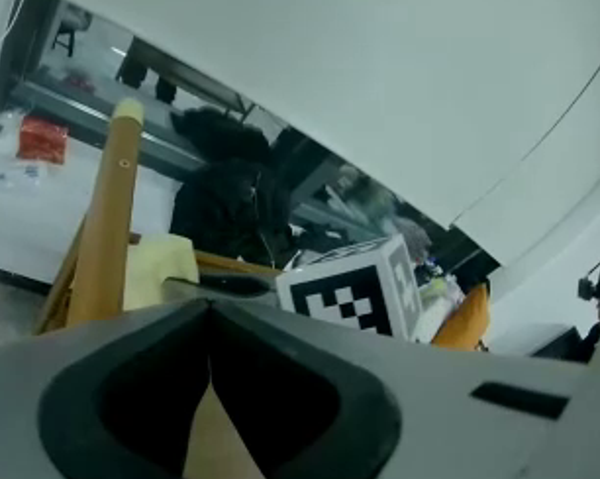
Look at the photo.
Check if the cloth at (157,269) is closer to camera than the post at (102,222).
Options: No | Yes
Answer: No
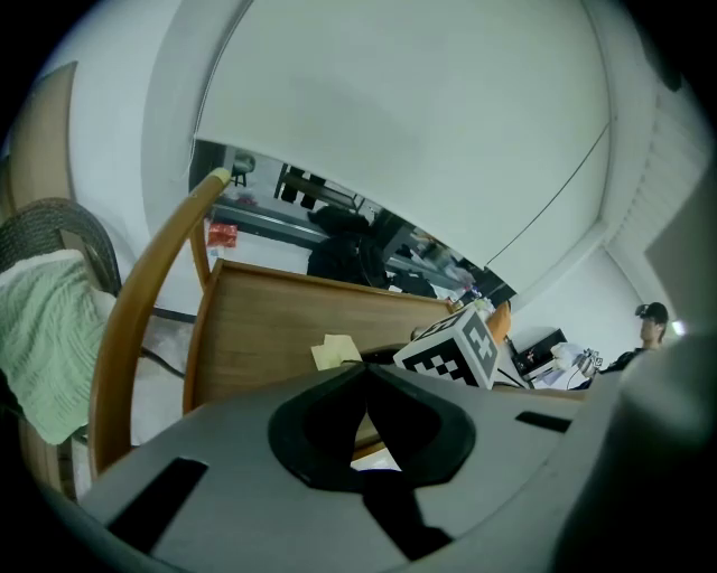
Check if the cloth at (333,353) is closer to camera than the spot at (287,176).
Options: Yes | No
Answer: Yes
